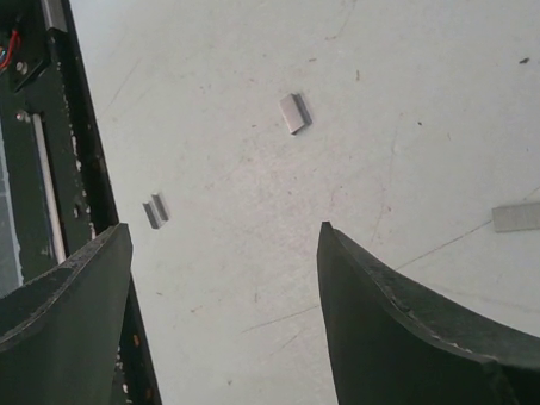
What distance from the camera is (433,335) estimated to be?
77 mm

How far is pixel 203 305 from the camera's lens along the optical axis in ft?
1.266

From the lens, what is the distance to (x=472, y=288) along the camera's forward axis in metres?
0.285

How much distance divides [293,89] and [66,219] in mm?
269

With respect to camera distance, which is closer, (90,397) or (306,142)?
(90,397)

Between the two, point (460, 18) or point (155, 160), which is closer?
point (460, 18)

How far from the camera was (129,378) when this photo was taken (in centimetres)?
42.5

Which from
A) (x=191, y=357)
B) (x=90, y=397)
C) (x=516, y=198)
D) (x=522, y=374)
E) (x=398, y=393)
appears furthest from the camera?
(x=191, y=357)

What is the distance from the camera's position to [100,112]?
47.9 centimetres

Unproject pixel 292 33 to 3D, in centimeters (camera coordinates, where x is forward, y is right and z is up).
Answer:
(36.5, 1.6, 12.1)

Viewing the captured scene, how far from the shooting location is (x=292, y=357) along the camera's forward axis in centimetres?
34.1

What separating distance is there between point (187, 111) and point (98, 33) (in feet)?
0.529

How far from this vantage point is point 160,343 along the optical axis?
1.335 feet

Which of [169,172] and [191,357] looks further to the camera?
[169,172]

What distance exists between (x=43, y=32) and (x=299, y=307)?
41.8 centimetres

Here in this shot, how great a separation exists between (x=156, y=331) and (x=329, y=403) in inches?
6.11

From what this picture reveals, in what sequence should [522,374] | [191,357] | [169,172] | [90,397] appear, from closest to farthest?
[522,374] → [90,397] → [191,357] → [169,172]

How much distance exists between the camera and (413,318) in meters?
0.085

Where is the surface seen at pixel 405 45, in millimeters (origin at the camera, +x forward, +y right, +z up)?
(318, 82, 96)

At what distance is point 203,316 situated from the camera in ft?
1.263

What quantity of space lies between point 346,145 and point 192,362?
0.197 m

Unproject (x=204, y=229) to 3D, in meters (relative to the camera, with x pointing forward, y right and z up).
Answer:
(0.393, -0.051, -0.020)

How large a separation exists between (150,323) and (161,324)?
0.012 m
